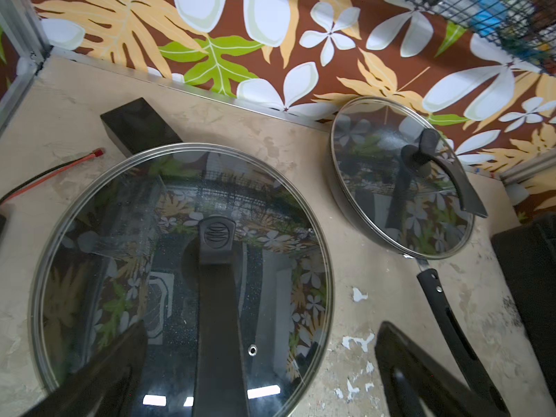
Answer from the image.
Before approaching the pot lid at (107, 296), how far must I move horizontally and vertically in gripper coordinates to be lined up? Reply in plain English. It's 5.9 inches to the left and 3.4 inches down.
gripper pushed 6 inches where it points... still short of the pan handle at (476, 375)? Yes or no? No
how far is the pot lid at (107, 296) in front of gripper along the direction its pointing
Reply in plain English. The pot lid at (107, 296) is 4.0 inches ahead.
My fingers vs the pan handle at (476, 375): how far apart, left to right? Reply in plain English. Something like 9.9 inches to the right.
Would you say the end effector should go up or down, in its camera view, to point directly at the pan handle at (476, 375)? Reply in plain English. Down from the camera's view.
